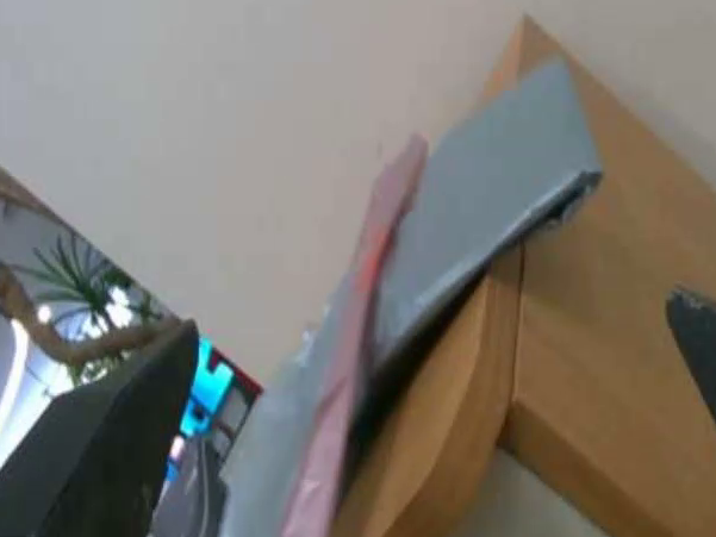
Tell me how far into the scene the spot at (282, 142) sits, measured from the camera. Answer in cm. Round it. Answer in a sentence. From the lens, the spot at (282, 142) is about 56 cm away.
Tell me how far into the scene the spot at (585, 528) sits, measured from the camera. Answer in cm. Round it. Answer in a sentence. From the lens, the spot at (585, 528) is about 19 cm away.
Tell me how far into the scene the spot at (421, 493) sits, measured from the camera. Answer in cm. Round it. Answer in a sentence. From the lens, the spot at (421, 493) is about 16 cm away.
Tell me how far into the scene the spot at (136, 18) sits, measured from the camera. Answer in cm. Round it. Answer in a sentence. From the lens, the spot at (136, 18) is about 56 cm away.
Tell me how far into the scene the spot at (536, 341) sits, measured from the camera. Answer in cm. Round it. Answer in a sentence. From the lens, the spot at (536, 341) is about 19 cm away.
